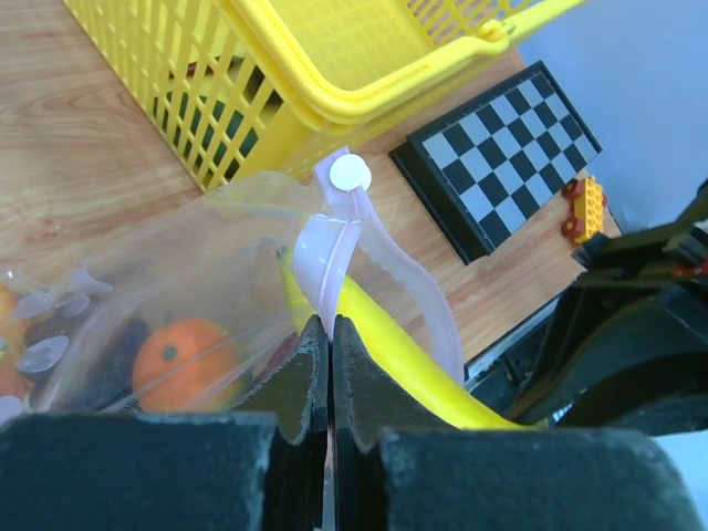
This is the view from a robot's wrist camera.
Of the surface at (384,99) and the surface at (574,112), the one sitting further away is the surface at (574,112).
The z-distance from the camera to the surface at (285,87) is 22.1 cm.
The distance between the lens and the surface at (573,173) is 64.4 cm.
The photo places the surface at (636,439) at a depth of 3.5 cm.
